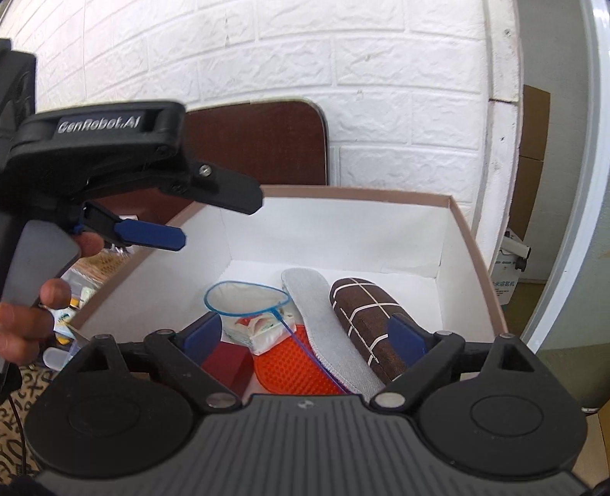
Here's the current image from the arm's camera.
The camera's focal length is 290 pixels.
<question>Between the red box at (225,363) and the grey insole at (325,325), how much farther out is the latter?</question>
<answer>Close to 5.0 centimetres.</answer>
<question>Estimate the camera's range to the point at (263,334).</question>
<answer>About 25.2 centimetres from the camera.</answer>
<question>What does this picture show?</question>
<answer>It shows a black gripper with blue pads in front of an open white box of assorted small items, against a white brick-patterned wall.</answer>
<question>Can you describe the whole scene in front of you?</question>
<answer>An open white box with a brown rim holds a small blue-framed net, a grey insole-shaped item, a brown item with white lines, something bright orange-red and a dark red box. Black gripper parts with blue pads are in the foreground, and a hand is at the left edge. Behind the box are a white brick-patterned wall, a dark brown panel and, on the right, a pale frame with cardboard beyond it.</answer>
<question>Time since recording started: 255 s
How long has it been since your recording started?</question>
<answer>255 seconds</answer>
